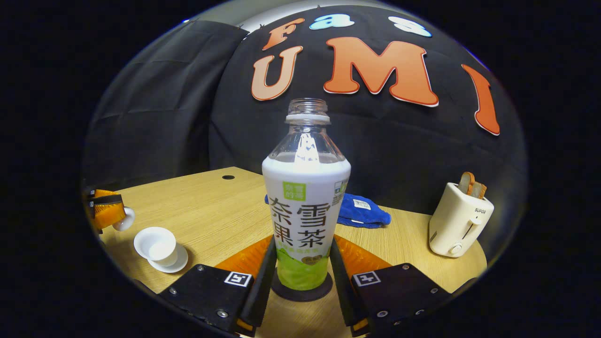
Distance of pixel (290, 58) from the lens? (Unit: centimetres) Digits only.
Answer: 47.2
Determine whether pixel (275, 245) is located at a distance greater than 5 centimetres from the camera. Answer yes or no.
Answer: Yes.
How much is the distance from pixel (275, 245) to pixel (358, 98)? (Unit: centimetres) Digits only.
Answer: 45.7
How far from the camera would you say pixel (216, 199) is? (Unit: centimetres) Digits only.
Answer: 40.8
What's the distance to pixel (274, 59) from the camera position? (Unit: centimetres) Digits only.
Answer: 52.3
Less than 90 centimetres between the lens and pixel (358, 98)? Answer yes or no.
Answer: Yes.
